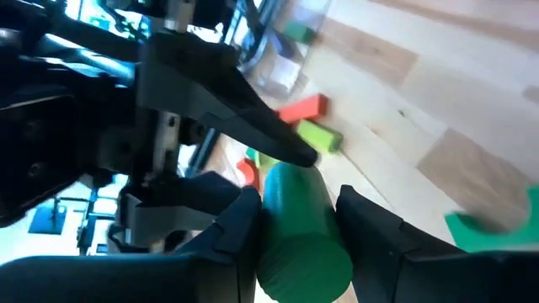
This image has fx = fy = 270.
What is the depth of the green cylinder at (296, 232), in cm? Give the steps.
Real size: about 2.3 cm
Opposite edges: (264, 232), (338, 232)
Size in pixels = 338 - 264 = 74 px
Distance = focal length * real size / size in pixels = 270 * 2.3 / 74 = 8.4 cm
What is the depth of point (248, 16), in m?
0.54
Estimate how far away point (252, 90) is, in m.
0.14
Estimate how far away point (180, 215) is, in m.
0.14
